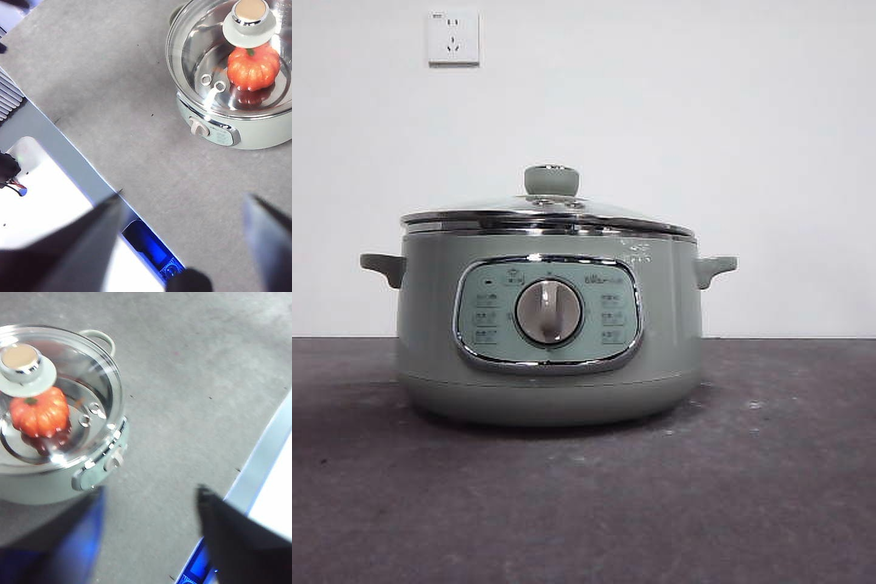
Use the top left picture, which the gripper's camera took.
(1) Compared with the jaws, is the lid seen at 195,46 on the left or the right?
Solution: right
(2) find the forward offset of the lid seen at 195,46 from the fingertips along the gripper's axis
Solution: 38.4 cm
